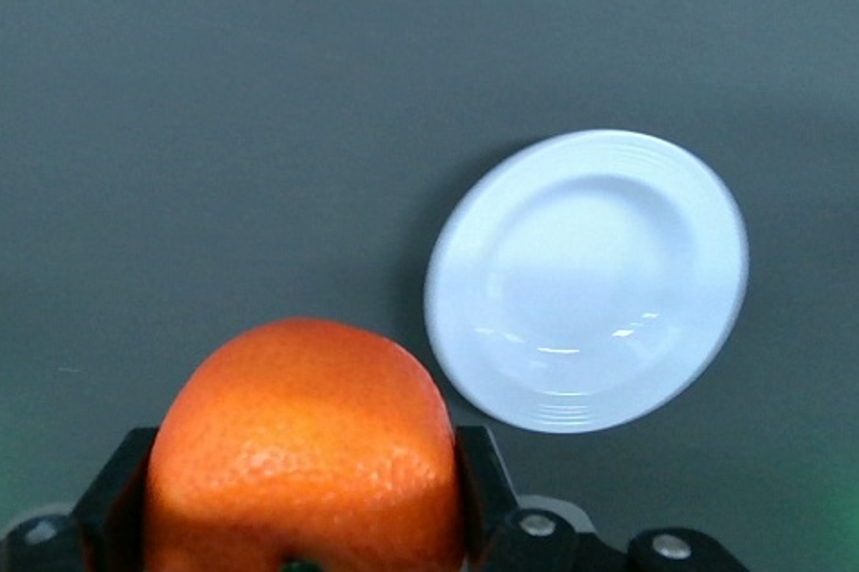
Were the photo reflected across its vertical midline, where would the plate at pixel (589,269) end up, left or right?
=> left
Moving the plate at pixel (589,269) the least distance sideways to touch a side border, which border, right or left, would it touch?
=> right
